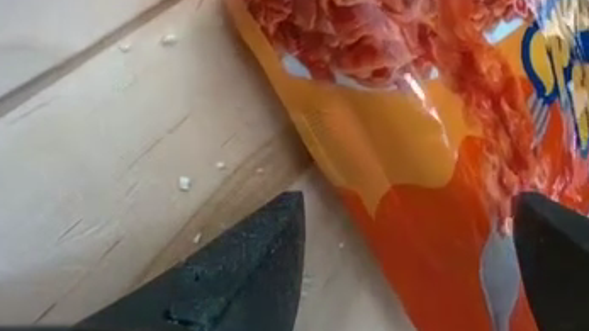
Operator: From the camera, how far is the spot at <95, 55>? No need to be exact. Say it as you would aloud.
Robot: nine centimetres
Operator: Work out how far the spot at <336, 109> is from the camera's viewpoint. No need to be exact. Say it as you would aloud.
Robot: ten centimetres
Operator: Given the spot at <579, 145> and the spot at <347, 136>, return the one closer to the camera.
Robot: the spot at <347, 136>
